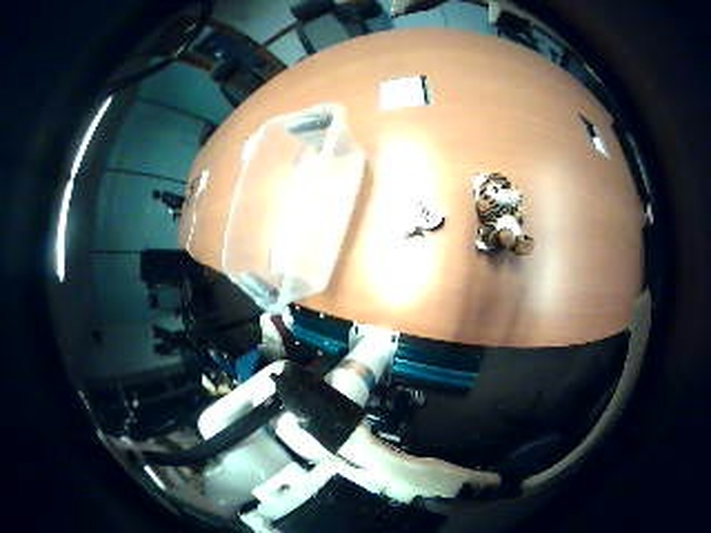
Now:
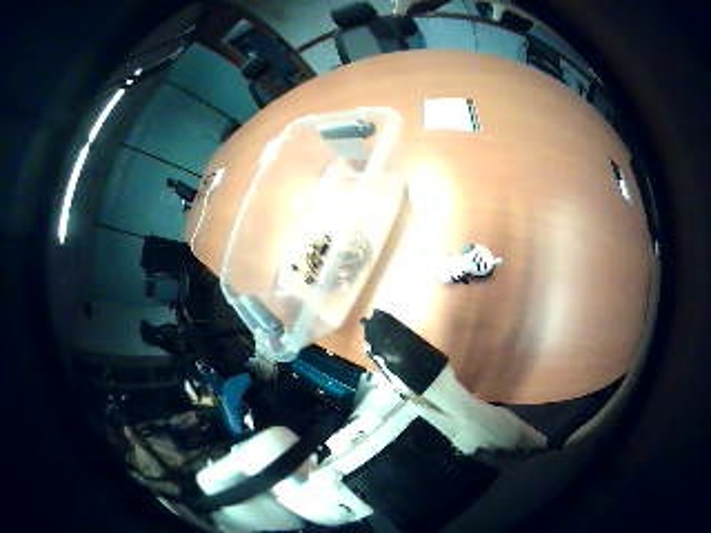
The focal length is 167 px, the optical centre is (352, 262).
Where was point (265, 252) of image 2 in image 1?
[257, 237]
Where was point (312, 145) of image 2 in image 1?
[283, 140]
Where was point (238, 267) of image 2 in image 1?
[236, 253]
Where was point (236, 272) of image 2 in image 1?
[234, 257]
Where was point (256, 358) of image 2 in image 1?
[264, 344]
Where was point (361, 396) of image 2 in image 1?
[351, 347]
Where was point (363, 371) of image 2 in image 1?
[350, 325]
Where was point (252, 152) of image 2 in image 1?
[232, 151]
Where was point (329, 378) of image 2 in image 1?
[325, 338]
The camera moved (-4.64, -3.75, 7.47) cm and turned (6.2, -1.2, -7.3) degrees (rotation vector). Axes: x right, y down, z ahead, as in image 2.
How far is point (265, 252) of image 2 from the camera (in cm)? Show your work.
In image 1: (257, 237)
Lens distortion: too large to triangulate
Depth ≈ 43.1 cm
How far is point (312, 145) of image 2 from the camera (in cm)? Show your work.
In image 1: (283, 140)
Lens distortion: too large to triangulate
Depth ≈ 38.4 cm
